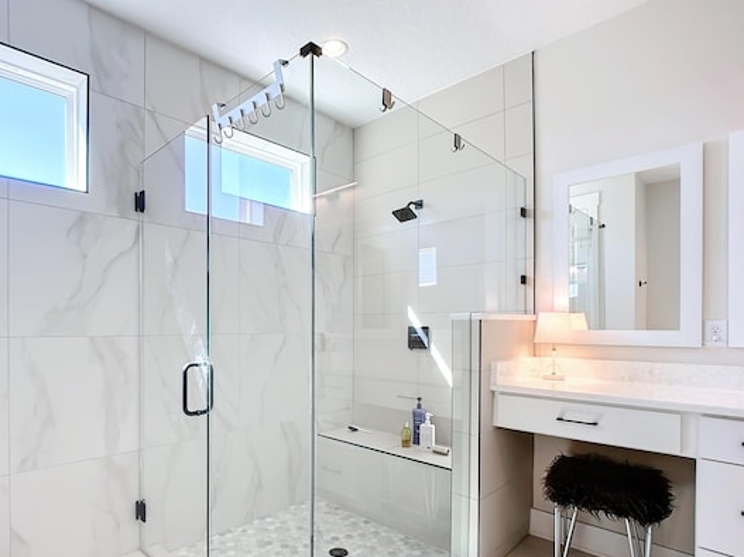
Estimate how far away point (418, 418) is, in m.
2.51
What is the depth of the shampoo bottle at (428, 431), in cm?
245.7
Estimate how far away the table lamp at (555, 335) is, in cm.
228.3
